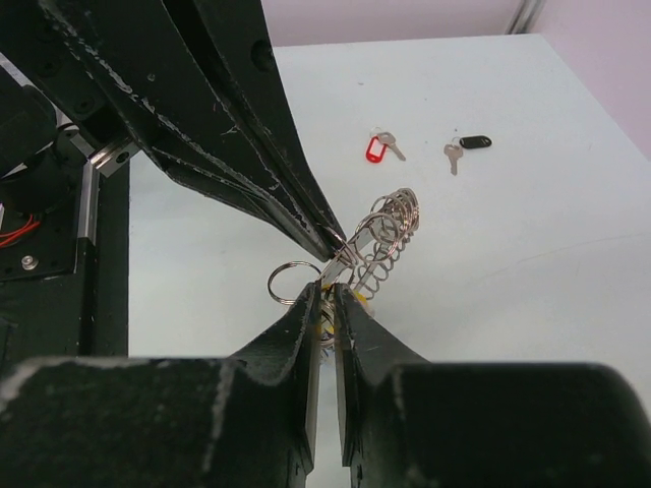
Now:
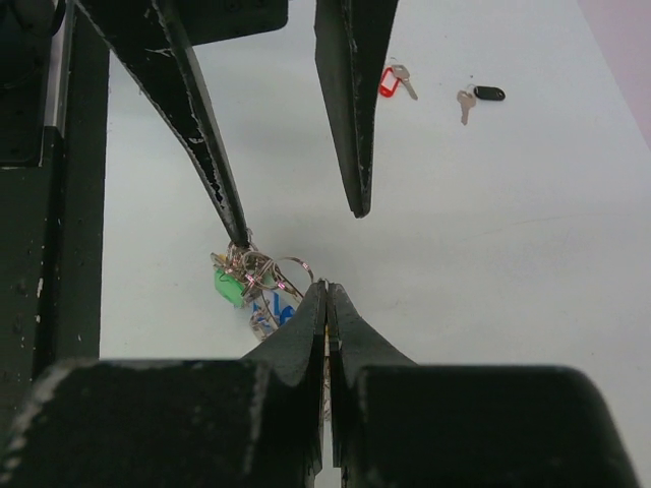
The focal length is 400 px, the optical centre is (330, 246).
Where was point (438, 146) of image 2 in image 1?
[432, 199]
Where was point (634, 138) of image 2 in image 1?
[634, 159]
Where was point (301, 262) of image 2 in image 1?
hidden
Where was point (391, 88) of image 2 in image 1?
[379, 154]
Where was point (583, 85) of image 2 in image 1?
[570, 118]
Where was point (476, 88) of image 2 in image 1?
[461, 140]
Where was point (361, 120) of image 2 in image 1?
moved
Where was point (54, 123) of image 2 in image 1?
[86, 234]
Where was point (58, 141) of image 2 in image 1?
[90, 249]
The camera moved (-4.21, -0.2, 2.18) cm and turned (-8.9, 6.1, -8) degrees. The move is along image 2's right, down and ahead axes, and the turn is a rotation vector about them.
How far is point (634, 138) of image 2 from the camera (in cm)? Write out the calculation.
Same point in image 1: (634, 159)
Lens distortion: small
With the camera's turn undone = (634, 159) rotated by (8.9, -6.1, 8) degrees = (594, 140)
Parallax in x = 594 - 634 = -40 px
Pixels from centre = 594 - 330 = 264 px
Depth = (focal length · move right - pixels from centre · move ahead) / parallax = (400 · (-4.21) - 264 · 2.18) / (-40) = (-1684 - 575.52) / (-40) = -2259.52 / (-40) = 56.5 cm
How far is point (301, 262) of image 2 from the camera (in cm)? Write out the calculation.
Same point in image 1: hidden, so can't triangulate
Depth ≈ 37.1 cm
